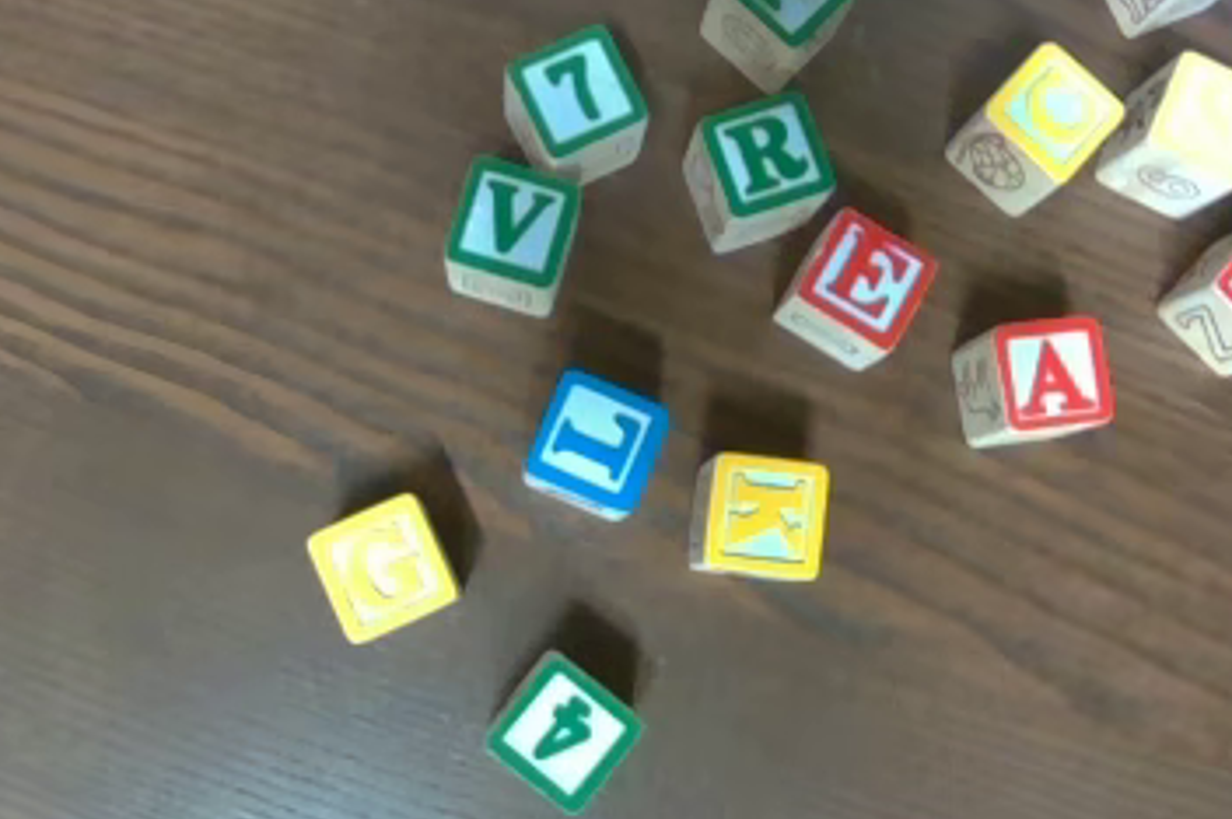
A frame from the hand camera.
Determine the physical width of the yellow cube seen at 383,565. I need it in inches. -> 1.2
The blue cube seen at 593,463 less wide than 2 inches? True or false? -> true
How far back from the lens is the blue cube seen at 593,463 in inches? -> 11.5
